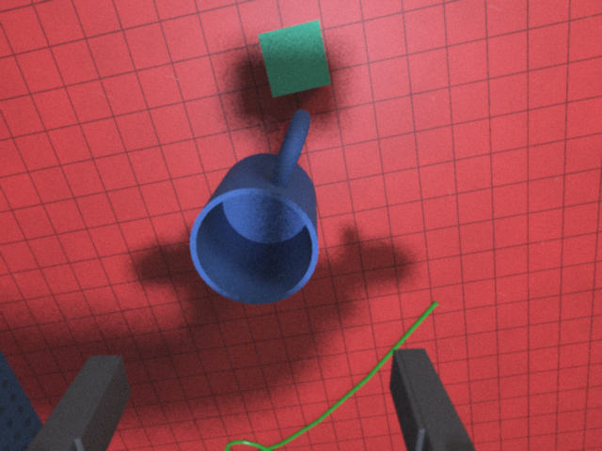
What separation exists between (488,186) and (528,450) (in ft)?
0.813

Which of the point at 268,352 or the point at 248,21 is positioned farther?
the point at 268,352

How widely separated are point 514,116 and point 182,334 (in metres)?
0.277

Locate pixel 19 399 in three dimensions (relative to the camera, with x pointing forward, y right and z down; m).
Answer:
(0.677, -0.444, 0.275)

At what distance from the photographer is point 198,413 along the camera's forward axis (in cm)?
36.1

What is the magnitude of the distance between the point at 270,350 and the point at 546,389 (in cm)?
22.4

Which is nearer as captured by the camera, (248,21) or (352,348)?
(248,21)

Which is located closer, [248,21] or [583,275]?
[248,21]

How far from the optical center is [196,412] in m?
0.360

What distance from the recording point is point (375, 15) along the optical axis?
9.62 inches

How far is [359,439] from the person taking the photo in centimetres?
36.9

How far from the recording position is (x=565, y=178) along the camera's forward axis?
0.913 feet

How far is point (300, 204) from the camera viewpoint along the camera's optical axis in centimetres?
21.4

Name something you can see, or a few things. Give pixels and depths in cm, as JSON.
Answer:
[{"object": "block", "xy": [294, 58], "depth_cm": 22.4}, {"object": "mug", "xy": [259, 227], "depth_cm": 29.1}]

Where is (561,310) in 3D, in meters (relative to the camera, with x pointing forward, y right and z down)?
(0.316, 0.192, 0.063)

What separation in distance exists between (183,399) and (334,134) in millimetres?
249

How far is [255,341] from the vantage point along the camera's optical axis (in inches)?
13.07

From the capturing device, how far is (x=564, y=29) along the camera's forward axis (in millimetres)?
245
